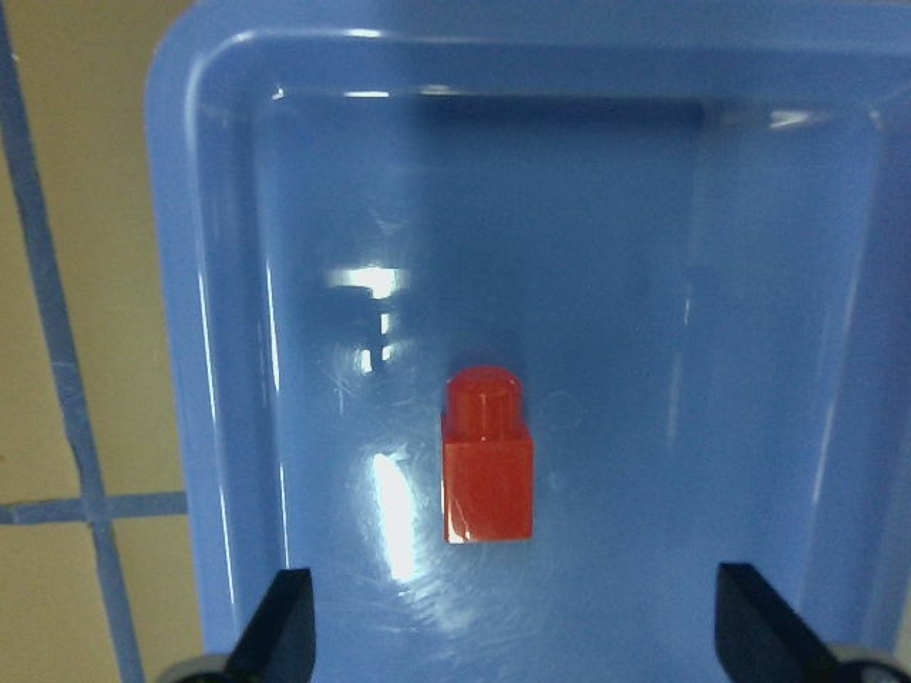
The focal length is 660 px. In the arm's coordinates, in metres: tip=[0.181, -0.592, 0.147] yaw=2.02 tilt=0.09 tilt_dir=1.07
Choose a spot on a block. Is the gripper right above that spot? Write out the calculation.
Block: pixel (487, 458)
Spot straight below the gripper: (486, 474)
Gap right in the image ≈ 0.000 m
Gap up in the image ≈ 0.005 m
Image right, in the arm's axes = (cos(yaw), sin(yaw)) = (cos(2.02), sin(2.02)) = (-0.434, 0.901)
Image up, in the arm's axes = (-sin(yaw), cos(yaw)) = (-0.901, -0.434)
Move = gap right × image right + gap up × image up = 0.000 × (-0.434, 0.901) + 0.005 × (-0.901, -0.434) = (-0.005, -0.002) m
New position = tip + move = (0.181, -0.592) + (-0.005, -0.002) = (0.176, -0.594) m
Distance to move = √((-0.005)² + (-0.002)²) = 0.005 m
Lined up (within 0.02 m)? 0.005 < 0.02, so yes
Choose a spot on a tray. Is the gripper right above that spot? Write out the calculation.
Tray: pixel (229, 285)
Spot straight below the gripper: (486, 474)
Gap right in the image ≈ -0.086 m
Gap up in the image ≈ 0.065 m
Image right, in the arm's axes = (cos(yaw), sin(yaw)) = (cos(2.02), sin(2.02)) = (-0.434, 0.901)
Image up, in the arm's axes = (-sin(yaw), cos(yaw)) = (-0.901, -0.434)
Move = gap right × image right + gap up × image up = -0.086 × (-0.434, 0.901) + 0.065 × (-0.901, -0.434) = (-0.021, -0.106) m
New position = tip + move = (0.181, -0.592) + (-0.021, -0.106) = (0.160, -0.698) m
Distance to move = √((-0.021)² + (-0.106)²) = 0.108 m
Lined up (within 0.02 m)? 0.108 ≥ 0.02, so no
